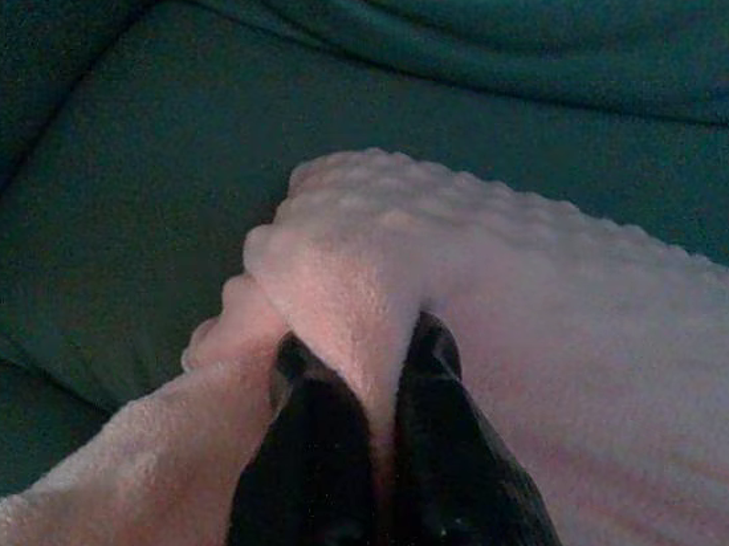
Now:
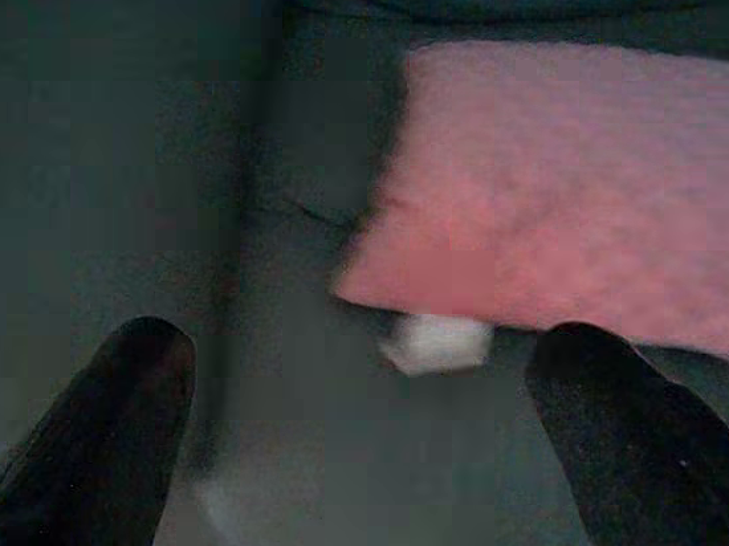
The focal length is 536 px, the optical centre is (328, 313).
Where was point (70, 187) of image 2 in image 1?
out of view
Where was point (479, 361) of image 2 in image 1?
out of view
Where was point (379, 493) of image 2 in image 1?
out of view
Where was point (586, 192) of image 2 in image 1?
out of view
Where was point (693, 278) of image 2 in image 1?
out of view
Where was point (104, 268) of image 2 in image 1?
out of view
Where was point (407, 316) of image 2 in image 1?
out of view
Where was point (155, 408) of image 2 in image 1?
on the gripper
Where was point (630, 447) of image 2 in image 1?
on the gripper
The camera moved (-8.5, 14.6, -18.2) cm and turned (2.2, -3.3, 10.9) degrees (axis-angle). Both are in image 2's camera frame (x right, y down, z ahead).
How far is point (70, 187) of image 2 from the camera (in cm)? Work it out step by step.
Same point in image 1: out of view, so can't triangulate
Depth by eye ≈ 29.2 cm
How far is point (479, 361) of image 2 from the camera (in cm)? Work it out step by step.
Same point in image 1: out of view, so can't triangulate
Depth by eye ≈ 33.6 cm
